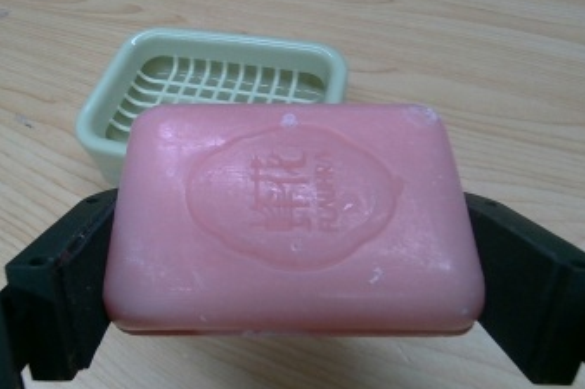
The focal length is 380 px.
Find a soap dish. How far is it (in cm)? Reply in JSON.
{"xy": [173, 66], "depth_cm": 21.0}
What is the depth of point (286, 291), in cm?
6.8
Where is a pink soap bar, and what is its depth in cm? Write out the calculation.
Pixel: (291, 232)
Endpoints: (115, 220), (468, 220)
Apparent size = 468 − 115 = 353 px
Actual size ≈ 7.1 cm
Depth = focal length × actual size / apparent size = 380 × 7.1 / 353 = 7.6 cm
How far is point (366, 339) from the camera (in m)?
0.150
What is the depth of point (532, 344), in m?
0.067
